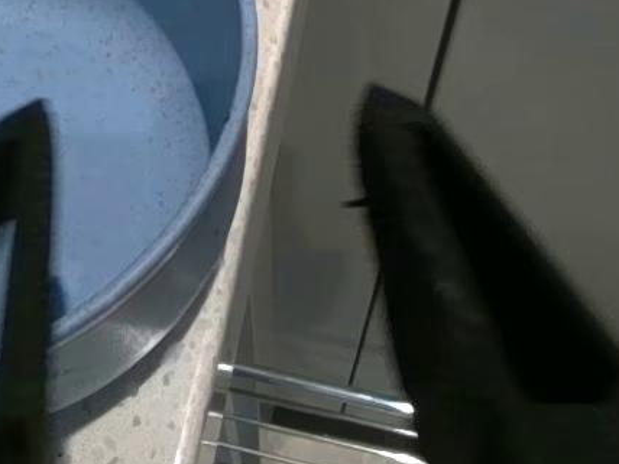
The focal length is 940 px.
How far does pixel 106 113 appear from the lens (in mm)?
196

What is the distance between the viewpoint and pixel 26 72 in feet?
0.656

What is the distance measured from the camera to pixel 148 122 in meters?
0.194

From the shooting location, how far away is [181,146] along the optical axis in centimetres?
19.2

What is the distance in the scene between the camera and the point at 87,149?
0.635 feet

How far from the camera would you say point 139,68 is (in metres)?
0.198
